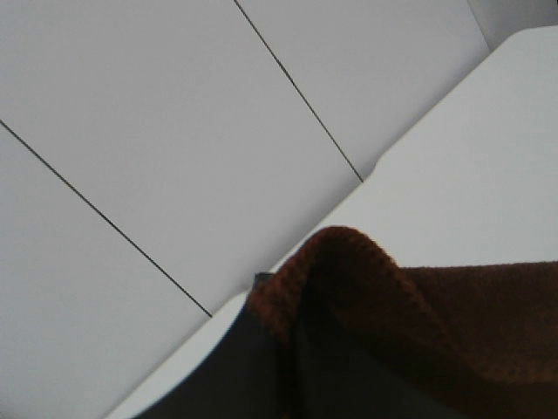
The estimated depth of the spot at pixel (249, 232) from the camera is 0.818 metres.
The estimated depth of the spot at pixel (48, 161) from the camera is 0.668 metres.
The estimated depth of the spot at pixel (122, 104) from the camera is 0.682 metres.
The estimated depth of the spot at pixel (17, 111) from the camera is 0.635 metres.
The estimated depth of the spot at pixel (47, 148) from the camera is 0.662 metres.
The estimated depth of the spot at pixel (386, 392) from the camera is 0.065 metres.
